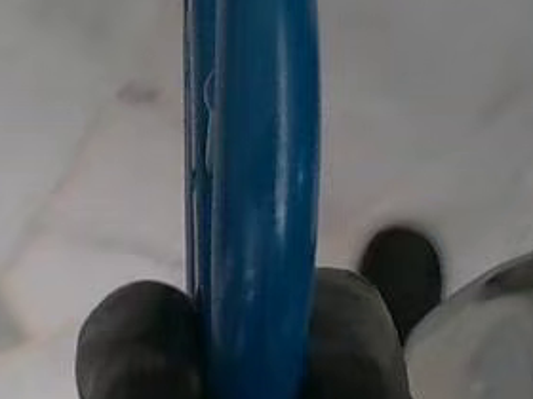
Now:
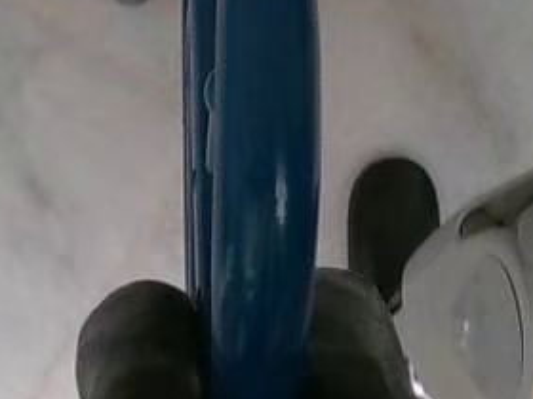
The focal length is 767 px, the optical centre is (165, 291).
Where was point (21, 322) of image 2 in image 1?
[49, 98]
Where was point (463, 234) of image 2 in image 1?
moved
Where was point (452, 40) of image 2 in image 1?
out of view
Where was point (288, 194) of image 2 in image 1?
on the gripper
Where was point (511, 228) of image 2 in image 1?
moved
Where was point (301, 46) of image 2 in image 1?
on the gripper
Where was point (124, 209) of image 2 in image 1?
out of view
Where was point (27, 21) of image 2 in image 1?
out of view
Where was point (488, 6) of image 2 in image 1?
out of view
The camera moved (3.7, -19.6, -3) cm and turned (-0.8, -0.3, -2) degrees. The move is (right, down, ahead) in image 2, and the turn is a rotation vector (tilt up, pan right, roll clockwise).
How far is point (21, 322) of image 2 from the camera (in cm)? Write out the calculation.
Same point in image 1: (49, 98)
Lens distortion: small
With the camera's turn undone = (49, 98) rotated by (0.8, 0.3, 2) degrees = (60, 83)
Shift in y = 83 - 322 = -239 px
Pixels from centre = 83 - 291 = -208 px
Depth = (focal length * move down - pixels from centre * move ahead) / shift = (767 * (-19.6) - (-208) * (-3)) / (-239) = (-15033.2 - 624) / (-239) = -15657.2 / (-239) = 65.5 cm
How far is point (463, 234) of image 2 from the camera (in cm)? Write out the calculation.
Same point in image 1: it moved, so can't triangulate
Depth by eye: about 30.8 cm
